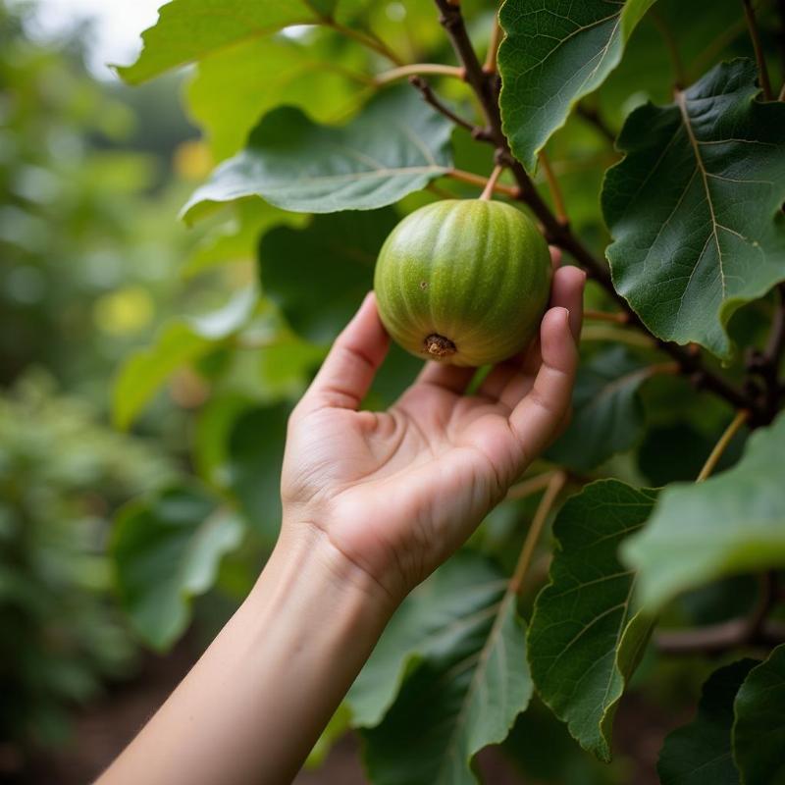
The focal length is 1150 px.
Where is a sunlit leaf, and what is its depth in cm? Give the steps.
Location: (336, 158)
Edge pixels: (184, 207), (449, 134)
Size in the image = sqrt((449 - 184)**2 + (207 - 134)**2) = 275 px
Actual size ~ 12.4 cm
Depth = focal length * actual size / size in the image = 1150 * 12.4 / 275 = 51.9 cm
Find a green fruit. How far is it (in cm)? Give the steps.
Location: (464, 282)
Edge pixels: (378, 299), (549, 264)
Size in the image = sqrt((549 - 378)**2 + (299 - 264)**2) = 175 px
Actual size ~ 6.7 cm
Depth = focal length * actual size / size in the image = 1150 * 6.7 / 175 = 44.0 cm
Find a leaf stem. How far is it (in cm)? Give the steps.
Location: (537, 529)
Edge pixels: (511, 593), (560, 471)
Size in the image = sqrt((560 - 511)**2 + (593 - 471)**2) = 131 px
Actual size ~ 6.3 cm
Depth = focal length * actual size / size in the image = 1150 * 6.3 / 131 = 55.3 cm
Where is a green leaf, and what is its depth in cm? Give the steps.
Location: (590, 613)
Edge pixels: (578, 741), (603, 480)
Size in the image = sqrt((603 - 578)**2 + (741 - 480)**2) = 262 px
Actual size ~ 10.4 cm
Depth = focal length * actual size / size in the image = 1150 * 10.4 / 262 = 45.6 cm
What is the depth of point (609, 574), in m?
0.458
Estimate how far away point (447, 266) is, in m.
0.433
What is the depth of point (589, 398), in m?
0.562
